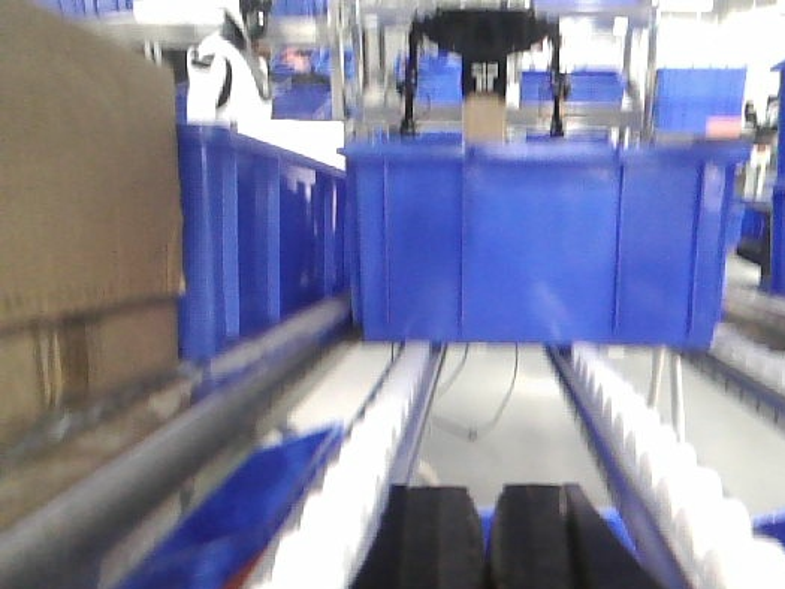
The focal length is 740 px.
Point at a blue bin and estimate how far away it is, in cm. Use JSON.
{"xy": [540, 239], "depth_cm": 63.4}
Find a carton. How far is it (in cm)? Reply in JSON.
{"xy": [75, 224], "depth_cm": 32.6}
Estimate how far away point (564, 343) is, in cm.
65.4
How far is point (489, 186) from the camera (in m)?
0.622
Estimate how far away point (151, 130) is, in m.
0.476
